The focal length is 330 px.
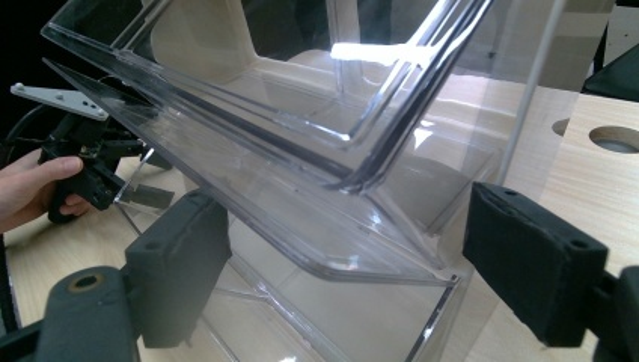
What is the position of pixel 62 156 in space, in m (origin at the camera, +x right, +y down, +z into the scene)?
(-0.263, -0.025, 0.333)

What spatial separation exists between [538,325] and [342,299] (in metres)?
0.20

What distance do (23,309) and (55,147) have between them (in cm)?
15.8

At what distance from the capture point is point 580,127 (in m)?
0.37

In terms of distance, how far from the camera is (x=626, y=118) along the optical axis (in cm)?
37.2

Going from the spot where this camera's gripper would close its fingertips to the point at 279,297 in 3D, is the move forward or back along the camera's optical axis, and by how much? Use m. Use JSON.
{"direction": "forward", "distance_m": 0.158}

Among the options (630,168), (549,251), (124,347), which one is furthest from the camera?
(630,168)

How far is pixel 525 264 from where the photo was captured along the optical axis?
76 millimetres

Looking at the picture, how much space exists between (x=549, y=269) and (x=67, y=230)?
1.558ft

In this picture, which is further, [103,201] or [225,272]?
[103,201]

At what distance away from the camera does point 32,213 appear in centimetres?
37.1

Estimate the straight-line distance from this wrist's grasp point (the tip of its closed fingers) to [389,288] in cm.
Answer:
17.4

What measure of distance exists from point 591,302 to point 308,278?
0.23 meters

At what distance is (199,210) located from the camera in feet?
0.26

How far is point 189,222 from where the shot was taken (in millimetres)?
75

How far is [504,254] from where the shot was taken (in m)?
0.08

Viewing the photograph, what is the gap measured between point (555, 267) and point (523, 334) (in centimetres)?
19.6

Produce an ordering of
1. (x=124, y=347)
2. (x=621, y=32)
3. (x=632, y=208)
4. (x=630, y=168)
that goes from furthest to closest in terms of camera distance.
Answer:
(x=621, y=32) → (x=630, y=168) → (x=632, y=208) → (x=124, y=347)

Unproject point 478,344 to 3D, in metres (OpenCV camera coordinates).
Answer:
(0.107, 0.110, 0.219)

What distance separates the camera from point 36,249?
37.1cm

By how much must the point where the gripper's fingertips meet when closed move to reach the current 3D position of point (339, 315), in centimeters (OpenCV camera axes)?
(0.7, 9.7, 13.8)

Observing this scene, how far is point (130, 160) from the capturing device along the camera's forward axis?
0.46 m

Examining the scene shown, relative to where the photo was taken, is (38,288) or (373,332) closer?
(373,332)

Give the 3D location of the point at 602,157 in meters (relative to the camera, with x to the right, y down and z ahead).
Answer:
(0.289, -0.023, 0.331)

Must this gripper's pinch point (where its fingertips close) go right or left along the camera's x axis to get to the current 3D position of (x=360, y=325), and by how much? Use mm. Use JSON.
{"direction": "right", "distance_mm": 22}

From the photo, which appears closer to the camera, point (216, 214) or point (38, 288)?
point (216, 214)

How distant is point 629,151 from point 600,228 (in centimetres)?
15.4
